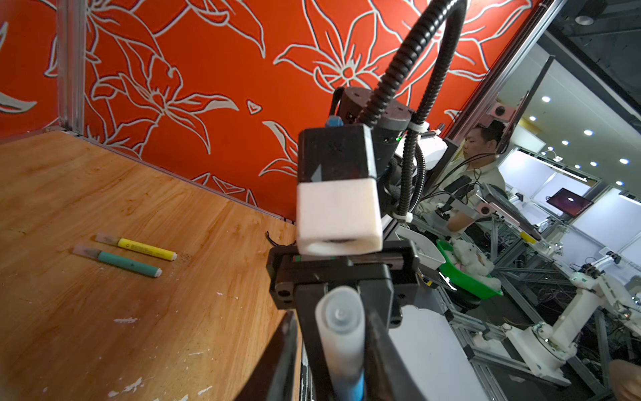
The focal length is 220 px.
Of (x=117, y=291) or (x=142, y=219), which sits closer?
(x=117, y=291)

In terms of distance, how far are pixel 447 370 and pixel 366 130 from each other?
710 mm

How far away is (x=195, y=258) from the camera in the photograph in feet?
1.571

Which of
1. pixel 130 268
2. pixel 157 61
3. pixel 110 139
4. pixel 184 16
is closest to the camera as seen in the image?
pixel 130 268

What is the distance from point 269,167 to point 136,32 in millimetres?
451

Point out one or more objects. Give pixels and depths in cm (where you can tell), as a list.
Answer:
- yellow pen (145, 247): 43.4 cm
- clear pen cap (341, 328)
- green pen (126, 261): 39.8 cm

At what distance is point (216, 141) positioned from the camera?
0.691m

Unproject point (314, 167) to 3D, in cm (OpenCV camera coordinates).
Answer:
(-0.4, -0.9, 8.6)

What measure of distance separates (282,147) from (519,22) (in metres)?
0.708

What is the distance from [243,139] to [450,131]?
64.2cm

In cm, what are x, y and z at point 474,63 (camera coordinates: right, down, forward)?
(41.2, -33.5, 62.4)

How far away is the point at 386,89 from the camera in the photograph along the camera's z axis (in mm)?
104

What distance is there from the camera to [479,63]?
62.4 cm

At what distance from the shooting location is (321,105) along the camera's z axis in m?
0.657

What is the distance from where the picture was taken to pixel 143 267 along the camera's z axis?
15.90 inches

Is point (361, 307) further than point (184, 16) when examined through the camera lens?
No

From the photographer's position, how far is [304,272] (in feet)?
0.450

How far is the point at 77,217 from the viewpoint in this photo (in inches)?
16.95
